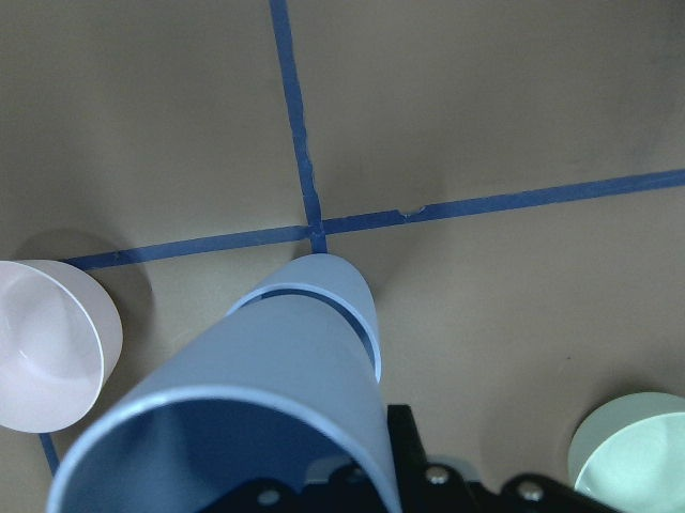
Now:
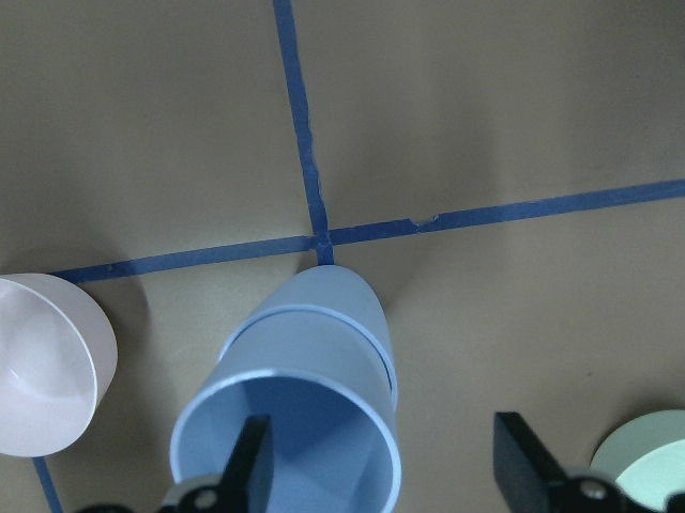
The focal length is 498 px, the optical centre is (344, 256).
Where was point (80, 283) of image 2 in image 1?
[88, 270]
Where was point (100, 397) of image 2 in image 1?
[105, 379]
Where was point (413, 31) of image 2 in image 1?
[401, 34]
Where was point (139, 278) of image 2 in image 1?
[144, 265]
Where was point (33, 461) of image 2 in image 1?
[40, 436]
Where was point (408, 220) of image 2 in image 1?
[396, 211]
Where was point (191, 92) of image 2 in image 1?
[194, 90]
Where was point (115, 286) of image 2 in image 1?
[121, 273]
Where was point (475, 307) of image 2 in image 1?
[459, 293]
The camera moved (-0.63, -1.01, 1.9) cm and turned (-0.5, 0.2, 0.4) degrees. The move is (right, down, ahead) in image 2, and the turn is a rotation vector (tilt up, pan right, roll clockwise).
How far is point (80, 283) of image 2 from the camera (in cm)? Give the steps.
In image 1: (88, 270)
Lens distortion: small
Without the rotation = (88, 270) rotated by (0.5, -0.2, -0.4) degrees = (86, 267)
Parallax in y = 267 - 283 = -16 px
Pixels from centre = 267 - 256 = 11 px
Depth = (focal length * move down - pixels from centre * move ahead) / parallax = (498 * (-1.01) - 11 * 1.9) / (-16) = (-502.98 - 20.9) / (-16) = -523.88 / (-16) = 32.7 cm
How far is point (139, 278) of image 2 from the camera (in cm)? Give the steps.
In image 1: (144, 265)
Lens distortion: small
Without the rotation = (144, 265) rotated by (0.5, -0.2, -0.4) degrees = (142, 262)
Parallax in y = 262 - 278 = -16 px
Pixels from centre = 262 - 256 = 6 px
Depth = (focal length * move down - pixels from centre * move ahead) / parallax = (498 * (-1.01) - 6 * 1.9) / (-16) = (-502.98 - 11.4) / (-16) = -514.38 / (-16) = 32.1 cm
